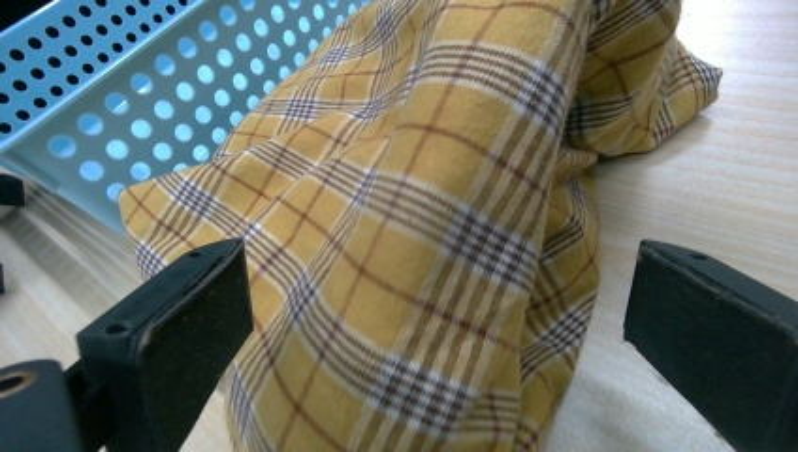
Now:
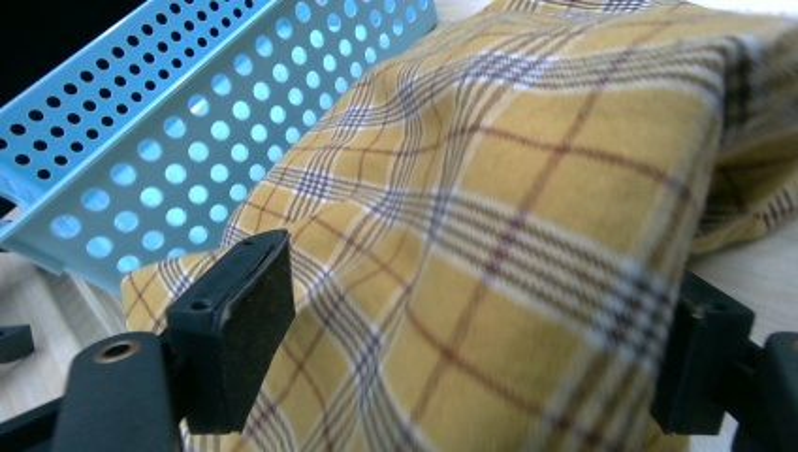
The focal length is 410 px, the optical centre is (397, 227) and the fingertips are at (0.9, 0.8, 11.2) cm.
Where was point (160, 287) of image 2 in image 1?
[161, 194]
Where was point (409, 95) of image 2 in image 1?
[387, 21]
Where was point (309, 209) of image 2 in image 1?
[297, 128]
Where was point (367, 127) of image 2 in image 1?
[347, 60]
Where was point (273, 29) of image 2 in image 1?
out of view
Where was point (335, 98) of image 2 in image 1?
[320, 43]
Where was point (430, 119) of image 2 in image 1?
[405, 33]
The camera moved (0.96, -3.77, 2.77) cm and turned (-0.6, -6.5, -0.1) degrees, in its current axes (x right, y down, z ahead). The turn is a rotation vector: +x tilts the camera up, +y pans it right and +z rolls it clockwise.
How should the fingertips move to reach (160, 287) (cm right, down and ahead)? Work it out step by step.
Same point in image 1: (161, 194)
Lens distortion: small
With the camera's turn undone = (161, 194) rotated by (0.6, 6.5, 0.1) degrees = (219, 191)
Disparity in y = 191 - 287 = -96 px
Pixels from centre = 191 - 227 = -36 px
Depth = (focal length * move down - pixels from centre * move ahead) / disparity = (410 * (-3.77) - (-36) * 2.77) / (-96) = (-1545.7 - (-99.72)) / (-96) = -1445.98 / (-96) = 15.1 cm
Right of the camera = (x - centre x) * depth / focal length = (160 - 397) * 15.1 / 410 = -8.7 cm
Down from the camera = (y - centre y) * depth / focal length = (287 - 227) * 15.1 / 410 = 2.2 cm
Offset = (right, down, depth) - fingertips = (-8.7, 2.2, 15.1) - (0.9, 0.8, 11.2) = (-9.6, 1.4, 3.9) cm
Would closing now pinch that exact spot? no
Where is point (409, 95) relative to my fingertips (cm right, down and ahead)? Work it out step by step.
Same point in image 1: (387, 21)
Lens distortion: small
With the camera's turn undone = (387, 21) rotated by (0.6, 6.5, 0.1) degrees = (434, 15)
Disparity in y = 15 - 95 = -80 px
Pixels from centre = 15 - 227 = -212 px
Depth = (focal length * move down - pixels from centre * move ahead) / disparity = (410 * (-3.77) - (-212) * 2.77) / (-80) = (-1545.7 - (-587.24)) / (-80) = -958.46 / (-80) = 12.0 cm
Right of the camera = (x - centre x) * depth / focal length = (409 - 397) * 12.0 / 410 = 0.4 cm
Down from the camera = (y - centre y) * depth / focal length = (95 - 227) * 12.0 / 410 = -3.9 cm
Offset = (right, down, depth) - fingertips = (0.4, -3.9, 12.0) - (0.9, 0.8, 11.2) = (-0.5, -4.7, 0.8) cm
Would closing now pinch that exact spot? no
